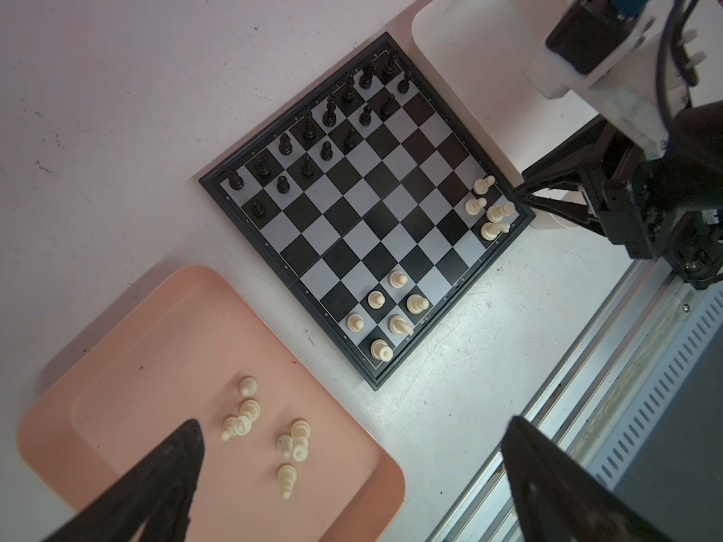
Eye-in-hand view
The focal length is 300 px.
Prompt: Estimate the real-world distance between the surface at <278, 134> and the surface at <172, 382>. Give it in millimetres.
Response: Around 241 millimetres

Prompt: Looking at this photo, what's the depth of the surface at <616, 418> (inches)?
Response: Around 14 inches

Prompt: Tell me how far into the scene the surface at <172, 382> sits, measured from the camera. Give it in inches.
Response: Around 11 inches

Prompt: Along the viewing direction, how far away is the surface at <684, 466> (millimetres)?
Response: Around 369 millimetres

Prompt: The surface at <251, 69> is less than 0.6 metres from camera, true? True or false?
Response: True

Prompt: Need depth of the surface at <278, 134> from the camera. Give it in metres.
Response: Around 0.30 metres

